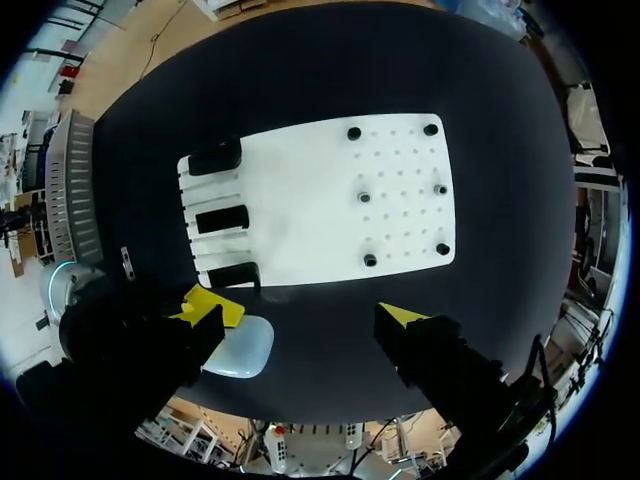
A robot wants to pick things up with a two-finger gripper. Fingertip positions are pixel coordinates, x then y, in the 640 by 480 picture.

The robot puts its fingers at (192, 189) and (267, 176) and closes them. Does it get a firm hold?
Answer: No

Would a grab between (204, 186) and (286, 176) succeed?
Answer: No

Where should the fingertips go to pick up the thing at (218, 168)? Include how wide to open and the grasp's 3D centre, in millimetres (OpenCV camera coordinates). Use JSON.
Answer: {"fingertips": [[221, 137], [224, 183]], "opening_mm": 49, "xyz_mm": [-85, -74, 192]}

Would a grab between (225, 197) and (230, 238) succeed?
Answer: Yes

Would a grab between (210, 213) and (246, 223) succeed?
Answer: No

